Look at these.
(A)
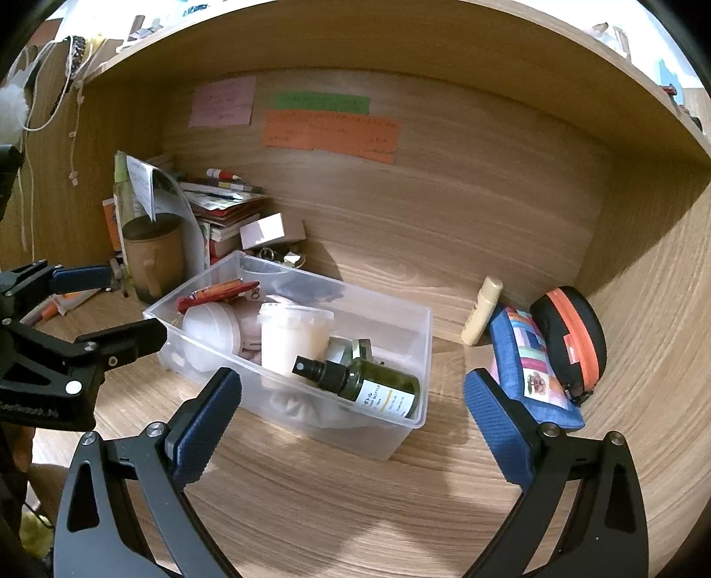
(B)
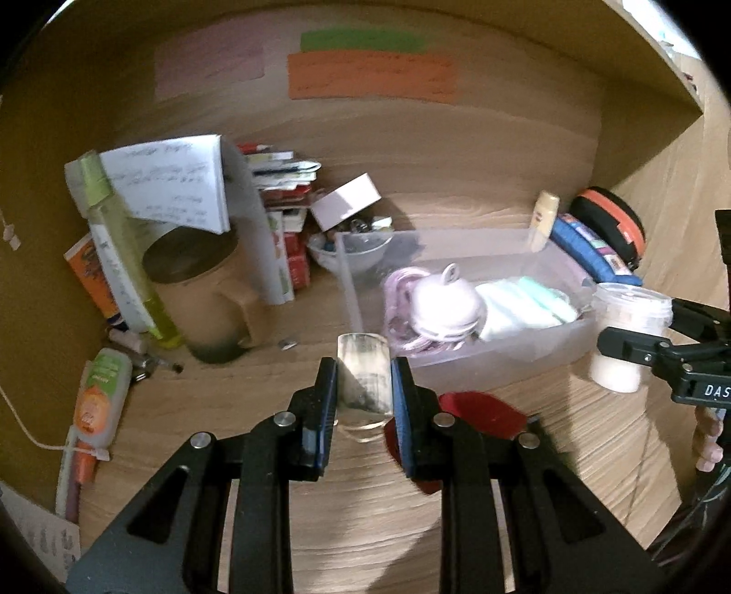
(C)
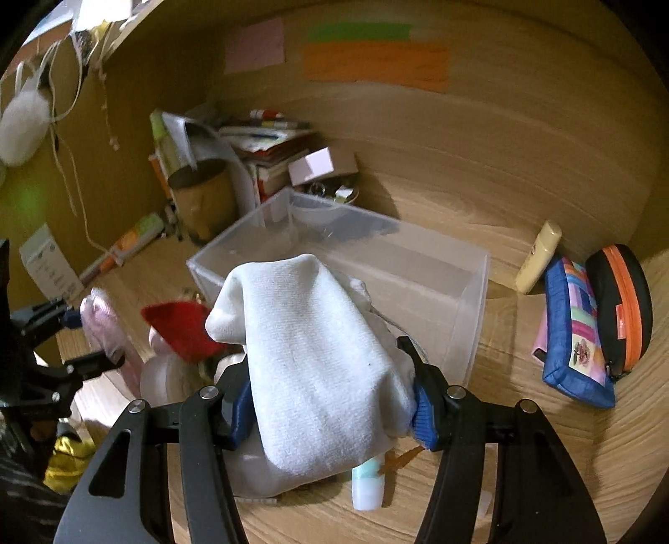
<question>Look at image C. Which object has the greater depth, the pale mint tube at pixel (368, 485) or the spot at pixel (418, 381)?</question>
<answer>the pale mint tube at pixel (368, 485)</answer>
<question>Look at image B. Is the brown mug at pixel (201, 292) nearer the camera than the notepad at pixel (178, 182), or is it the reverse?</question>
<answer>the notepad</answer>
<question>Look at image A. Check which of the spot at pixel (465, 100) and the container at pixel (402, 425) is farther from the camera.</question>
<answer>the spot at pixel (465, 100)</answer>
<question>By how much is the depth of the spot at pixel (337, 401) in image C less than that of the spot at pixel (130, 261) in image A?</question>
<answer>215 mm</answer>
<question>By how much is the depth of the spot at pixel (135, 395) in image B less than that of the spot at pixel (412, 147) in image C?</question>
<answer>101 mm</answer>
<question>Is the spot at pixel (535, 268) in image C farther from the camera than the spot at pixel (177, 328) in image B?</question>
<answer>yep</answer>
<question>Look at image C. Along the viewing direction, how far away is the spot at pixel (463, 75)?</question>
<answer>199 mm</answer>
